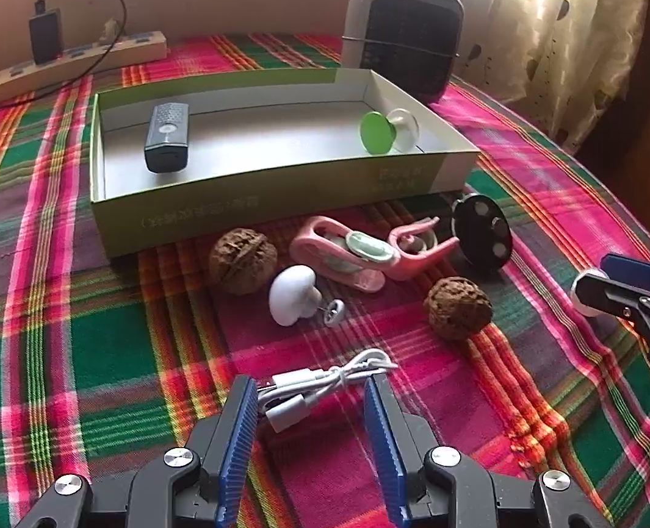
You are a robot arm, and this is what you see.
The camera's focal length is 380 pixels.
> Which is closest to the camera between the surface at <140, 35> and the surface at <455, 385>?
The surface at <455, 385>.
> Which is closest to the camera between the surface at <207, 163> and the surface at <600, 480>?
The surface at <600, 480>.
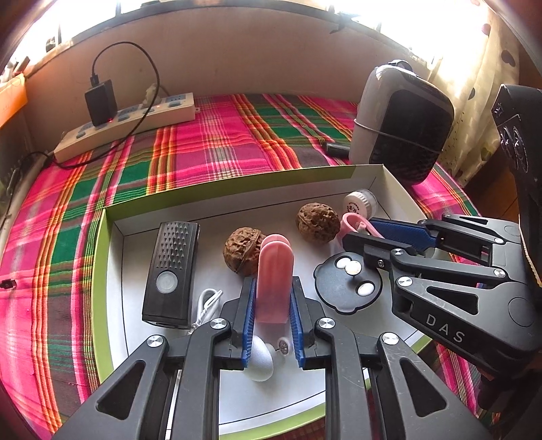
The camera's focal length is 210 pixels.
> Which is closest to the camera between the surface at <386, 342> and the surface at <153, 93>?
The surface at <386, 342>.
> Which is closest to the camera between the surface at <136, 127> and the surface at <293, 355>?
The surface at <293, 355>.
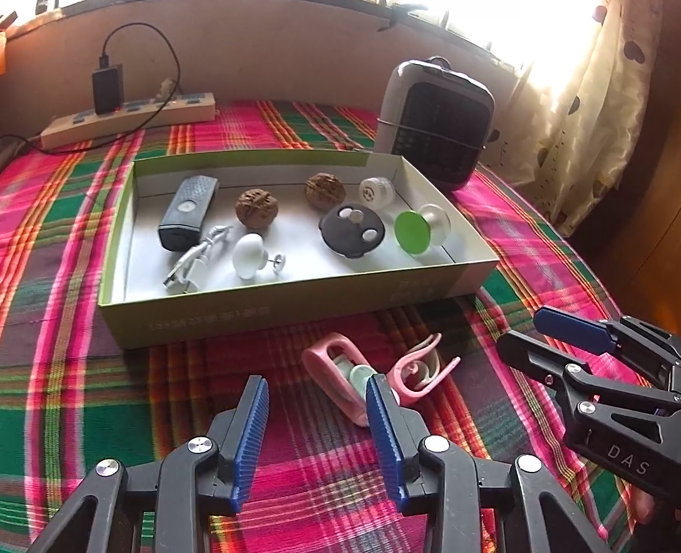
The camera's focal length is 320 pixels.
> Which is closest to the camera between the surface at <334, 28> and the surface at <439, 314>?
The surface at <439, 314>.
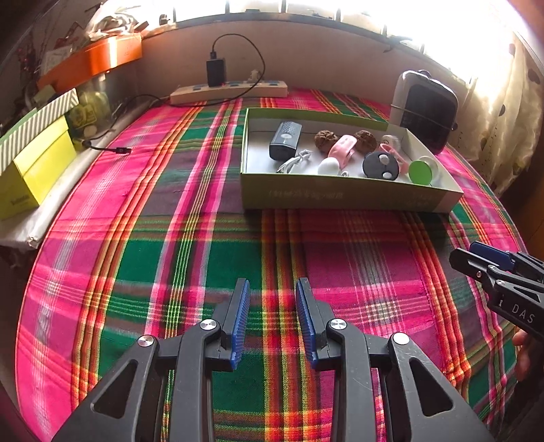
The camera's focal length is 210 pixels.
> Which is closest to the camera between the surface at <111, 203> and the surface at <392, 110>?
The surface at <111, 203>.
